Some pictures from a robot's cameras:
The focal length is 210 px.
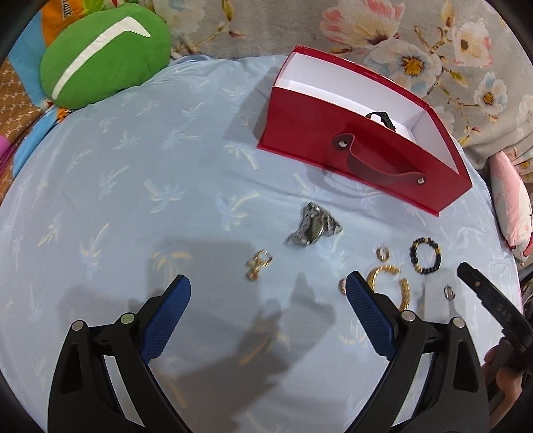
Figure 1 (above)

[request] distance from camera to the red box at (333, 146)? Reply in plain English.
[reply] 232mm, roughly.
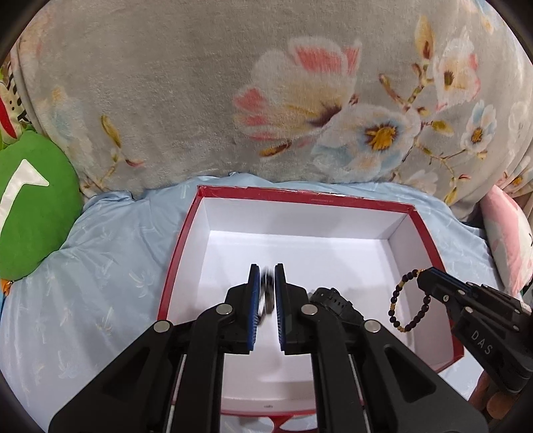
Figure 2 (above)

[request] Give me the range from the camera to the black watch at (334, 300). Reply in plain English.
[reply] Around 219mm.
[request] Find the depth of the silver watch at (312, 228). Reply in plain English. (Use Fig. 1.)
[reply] Roughly 191mm from the viewpoint.
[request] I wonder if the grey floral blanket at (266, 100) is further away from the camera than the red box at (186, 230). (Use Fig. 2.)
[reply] Yes
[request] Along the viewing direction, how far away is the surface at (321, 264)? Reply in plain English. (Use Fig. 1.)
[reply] Somewhere near 186mm.
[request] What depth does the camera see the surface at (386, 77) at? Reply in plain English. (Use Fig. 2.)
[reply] Depth: 219mm.
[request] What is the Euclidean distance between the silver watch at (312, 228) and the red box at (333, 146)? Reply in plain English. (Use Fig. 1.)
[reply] 112mm
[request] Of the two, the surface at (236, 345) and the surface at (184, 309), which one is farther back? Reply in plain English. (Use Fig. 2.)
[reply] My answer is the surface at (184, 309).
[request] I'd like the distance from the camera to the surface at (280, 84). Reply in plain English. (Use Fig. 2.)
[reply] Its depth is about 235mm.
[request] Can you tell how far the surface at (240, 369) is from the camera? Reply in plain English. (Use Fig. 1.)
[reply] 125mm or so.
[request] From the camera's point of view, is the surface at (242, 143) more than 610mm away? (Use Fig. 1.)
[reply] No
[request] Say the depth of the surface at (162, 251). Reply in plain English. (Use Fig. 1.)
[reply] It's about 165mm away.
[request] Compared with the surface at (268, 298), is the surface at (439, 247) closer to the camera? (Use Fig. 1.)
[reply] No
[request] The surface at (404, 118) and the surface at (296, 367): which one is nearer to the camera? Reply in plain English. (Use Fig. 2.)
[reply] That's the surface at (296, 367).
